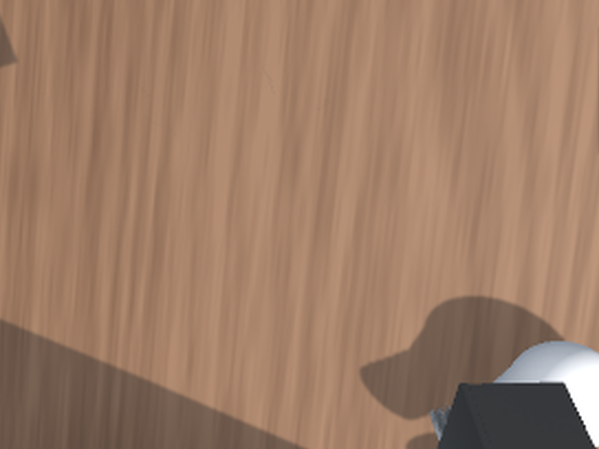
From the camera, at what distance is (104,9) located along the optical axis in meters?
0.279

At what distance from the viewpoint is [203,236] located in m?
0.283

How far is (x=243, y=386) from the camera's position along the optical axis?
287 mm

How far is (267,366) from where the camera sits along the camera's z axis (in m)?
0.285

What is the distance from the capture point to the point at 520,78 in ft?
0.874

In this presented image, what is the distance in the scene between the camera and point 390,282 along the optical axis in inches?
10.92
